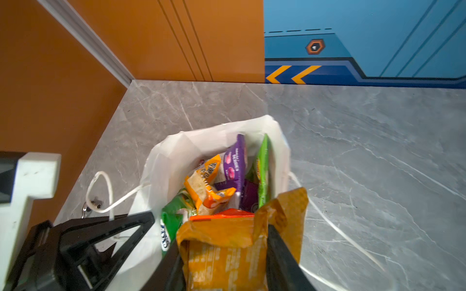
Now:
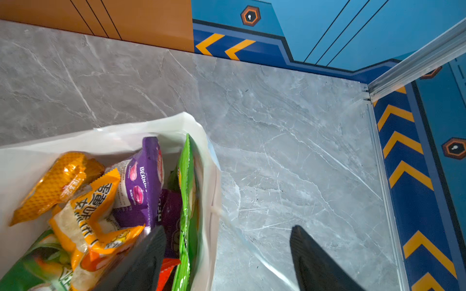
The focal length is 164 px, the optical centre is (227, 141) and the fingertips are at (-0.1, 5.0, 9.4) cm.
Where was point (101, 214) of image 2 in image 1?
[211, 181]
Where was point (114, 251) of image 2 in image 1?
[220, 199]
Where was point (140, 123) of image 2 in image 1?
[240, 122]
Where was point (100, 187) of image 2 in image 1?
[211, 164]
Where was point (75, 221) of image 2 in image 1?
[199, 180]
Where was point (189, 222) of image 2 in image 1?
[265, 190]
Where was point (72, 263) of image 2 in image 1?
[196, 206]
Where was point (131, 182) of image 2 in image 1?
[227, 164]
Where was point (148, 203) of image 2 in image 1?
[238, 176]
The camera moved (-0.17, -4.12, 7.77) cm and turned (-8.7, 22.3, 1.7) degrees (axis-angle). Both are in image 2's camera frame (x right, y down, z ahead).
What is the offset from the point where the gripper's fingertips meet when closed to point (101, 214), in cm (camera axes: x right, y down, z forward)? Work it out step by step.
Same point in image 1: (211, 181)
Lens distortion: small
Corrected for the turn = (211, 181) rotated by (8.7, -22.3, -1.7) degrees = (143, 160)
Parallax in y = 160 − 214 = -54 px
Pixels from centre = 160 − 141 = 19 px
Depth = (focal length × move down − pixels from centre × move ahead) ÷ parallax = (164 × (-4.12) − 19 × 7.77) ÷ (-54) = (-675.68 − 147.63) ÷ (-54) = -823.31 ÷ (-54) = 15.2 cm
Right of the camera ≈ -11.7 cm
Down from the camera ≈ 6.5 cm
Offset = (right, down, depth) − fingertips = (-11.7, 6.5, 15.2) − (-0.1, 5.0, 9.4) = (-11.6, 1.5, 5.8) cm
If I closed now, would that point be between the fingertips? no
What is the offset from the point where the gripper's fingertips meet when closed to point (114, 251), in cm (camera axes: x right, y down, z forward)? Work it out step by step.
Same point in image 1: (220, 199)
Lens distortion: small
Corrected for the turn = (220, 199) rotated by (8.7, -22.3, -1.7) degrees = (155, 177)
Parallax in y = 177 − 251 = -74 px
Pixels from centre = 177 − 141 = 36 px
Depth = (focal length × move down − pixels from centre × move ahead) ÷ parallax = (164 × (-4.12) − 36 × 7.77) ÷ (-74) = (-675.68 − 279.72) ÷ (-74) = -955.4 ÷ (-74) = 12.9 cm
Right of the camera ≈ -8.9 cm
Down from the camera ≈ 8.2 cm
Offset = (right, down, depth) − fingertips = (-8.9, 8.2, 12.9) − (-0.1, 5.0, 9.4) = (-8.8, 3.2, 3.5) cm
If I closed now, would that point be between the fingertips? no
